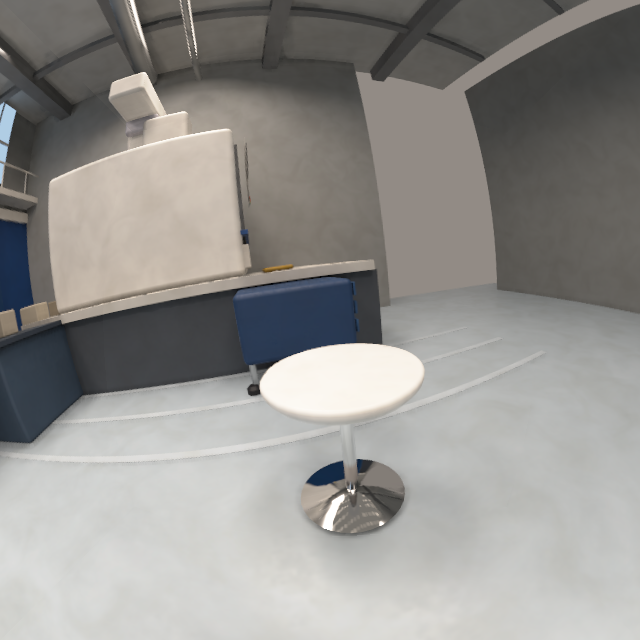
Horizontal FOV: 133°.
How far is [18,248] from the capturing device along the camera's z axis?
2411 mm

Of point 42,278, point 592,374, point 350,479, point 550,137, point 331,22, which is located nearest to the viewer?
point 350,479

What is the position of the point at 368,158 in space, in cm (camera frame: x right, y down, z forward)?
(76.5, -254.8, 379.5)

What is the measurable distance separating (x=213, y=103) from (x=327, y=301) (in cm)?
378.5

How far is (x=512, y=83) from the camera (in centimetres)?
267.9

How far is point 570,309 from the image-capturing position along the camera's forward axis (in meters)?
2.633

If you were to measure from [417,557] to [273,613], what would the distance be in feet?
1.418

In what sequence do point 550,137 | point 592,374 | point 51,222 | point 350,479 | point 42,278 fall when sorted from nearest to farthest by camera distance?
point 350,479 → point 592,374 → point 51,222 → point 550,137 → point 42,278

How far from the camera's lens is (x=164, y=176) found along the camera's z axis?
1.923 m

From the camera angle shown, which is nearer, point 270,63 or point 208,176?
point 208,176

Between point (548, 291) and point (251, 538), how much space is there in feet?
16.587

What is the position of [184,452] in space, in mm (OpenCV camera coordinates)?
(-682, 667, 1163)

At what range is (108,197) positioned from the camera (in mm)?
1809

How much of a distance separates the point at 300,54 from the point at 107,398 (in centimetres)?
542.8

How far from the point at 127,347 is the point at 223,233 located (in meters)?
1.276

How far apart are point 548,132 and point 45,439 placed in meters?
6.852

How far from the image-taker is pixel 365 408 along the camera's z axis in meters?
0.539

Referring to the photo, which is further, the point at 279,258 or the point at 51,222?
the point at 279,258

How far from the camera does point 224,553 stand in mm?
618

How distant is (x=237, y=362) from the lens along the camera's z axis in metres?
2.183

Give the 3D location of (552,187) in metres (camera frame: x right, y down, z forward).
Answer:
(3.671, -2.092, 2.894)

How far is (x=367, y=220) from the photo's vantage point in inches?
156.48

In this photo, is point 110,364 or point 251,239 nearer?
point 110,364
